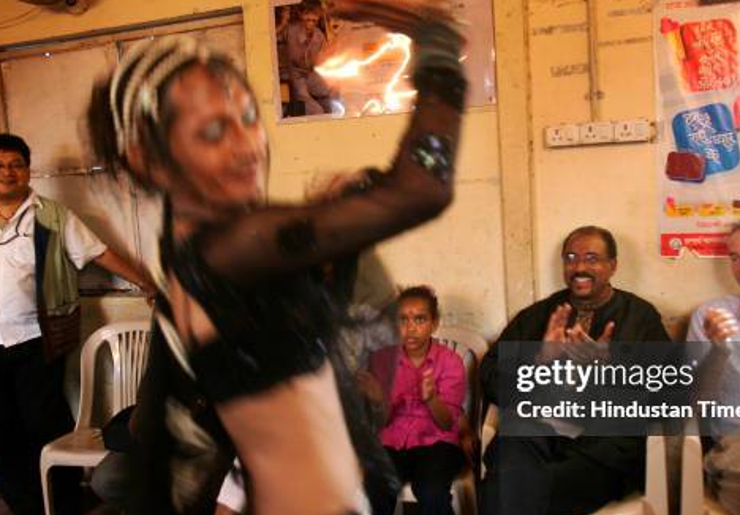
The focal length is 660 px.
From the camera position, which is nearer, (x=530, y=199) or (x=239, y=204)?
(x=239, y=204)

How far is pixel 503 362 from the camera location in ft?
6.59

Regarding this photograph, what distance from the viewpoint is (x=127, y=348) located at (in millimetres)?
2675

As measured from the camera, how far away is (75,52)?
2.88 metres

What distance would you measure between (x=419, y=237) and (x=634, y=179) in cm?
74

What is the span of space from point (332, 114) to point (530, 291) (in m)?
0.94

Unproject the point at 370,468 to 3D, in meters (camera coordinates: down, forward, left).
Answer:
(0.22, 0.70, 0.00)

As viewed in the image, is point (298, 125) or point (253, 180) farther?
point (298, 125)

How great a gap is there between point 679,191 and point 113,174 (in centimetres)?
185

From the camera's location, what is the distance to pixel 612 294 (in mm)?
2000

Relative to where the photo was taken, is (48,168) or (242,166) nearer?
(242,166)

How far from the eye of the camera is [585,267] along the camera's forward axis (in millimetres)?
1992

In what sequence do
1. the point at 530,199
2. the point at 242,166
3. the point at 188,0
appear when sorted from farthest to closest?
the point at 188,0, the point at 530,199, the point at 242,166

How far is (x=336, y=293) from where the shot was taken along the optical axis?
0.65m

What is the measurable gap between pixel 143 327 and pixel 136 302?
0.27 m

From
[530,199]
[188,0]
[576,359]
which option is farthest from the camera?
[188,0]

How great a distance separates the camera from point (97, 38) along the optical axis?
2832 millimetres

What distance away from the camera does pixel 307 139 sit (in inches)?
95.3

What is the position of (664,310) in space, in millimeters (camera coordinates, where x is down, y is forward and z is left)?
(173, 2108, -963)

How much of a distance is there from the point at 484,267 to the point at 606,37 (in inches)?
33.2

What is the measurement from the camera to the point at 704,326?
186 centimetres

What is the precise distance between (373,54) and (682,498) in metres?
1.57

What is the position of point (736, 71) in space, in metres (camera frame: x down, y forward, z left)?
(-0.56, 1.97, -1.11)
